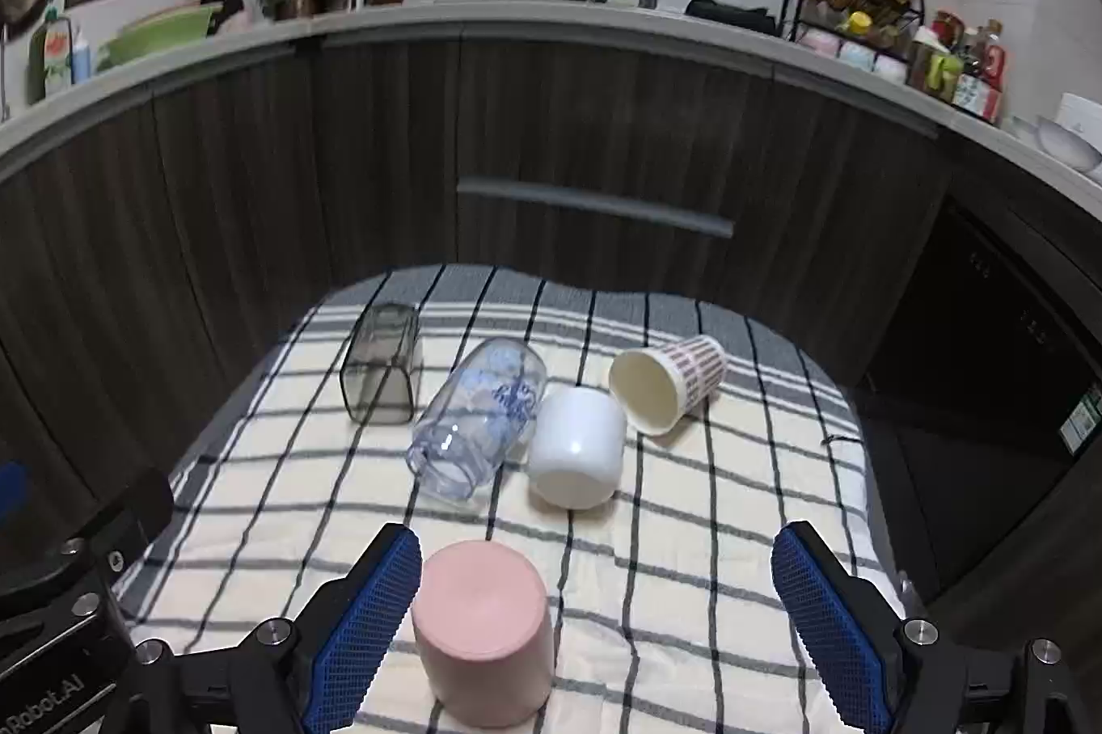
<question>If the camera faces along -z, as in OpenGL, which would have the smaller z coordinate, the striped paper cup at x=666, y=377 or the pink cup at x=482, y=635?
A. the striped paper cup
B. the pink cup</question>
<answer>A</answer>
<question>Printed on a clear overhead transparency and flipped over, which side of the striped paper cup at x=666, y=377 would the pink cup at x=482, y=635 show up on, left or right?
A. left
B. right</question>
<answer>B</answer>
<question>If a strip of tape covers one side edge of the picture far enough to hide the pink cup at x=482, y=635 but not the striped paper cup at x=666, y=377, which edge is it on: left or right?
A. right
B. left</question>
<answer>B</answer>
